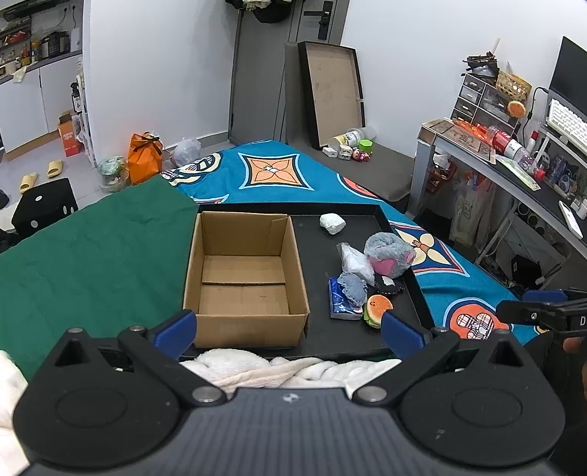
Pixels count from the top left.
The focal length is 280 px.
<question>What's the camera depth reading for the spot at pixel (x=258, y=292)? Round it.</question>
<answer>44cm.</answer>
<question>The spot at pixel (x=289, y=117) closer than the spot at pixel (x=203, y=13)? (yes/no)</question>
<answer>Yes.</answer>
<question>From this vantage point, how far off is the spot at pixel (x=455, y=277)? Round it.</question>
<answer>54cm.</answer>
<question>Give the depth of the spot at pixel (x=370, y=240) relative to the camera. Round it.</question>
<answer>51cm.</answer>
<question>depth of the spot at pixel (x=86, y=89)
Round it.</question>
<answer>102cm.</answer>
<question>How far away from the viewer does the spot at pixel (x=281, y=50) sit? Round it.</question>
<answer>125cm.</answer>
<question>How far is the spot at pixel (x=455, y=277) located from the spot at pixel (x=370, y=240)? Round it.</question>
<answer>22cm.</answer>
